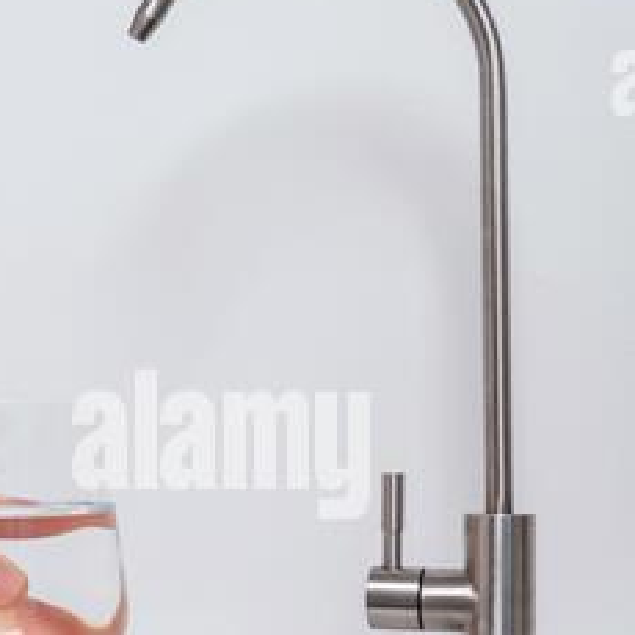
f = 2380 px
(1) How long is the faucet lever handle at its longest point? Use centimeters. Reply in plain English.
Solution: The span of the faucet lever handle along its longest direction is 3.6 centimeters.
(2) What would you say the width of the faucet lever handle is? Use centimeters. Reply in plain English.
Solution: For the faucet lever handle, the width is 0.8 centimeters.
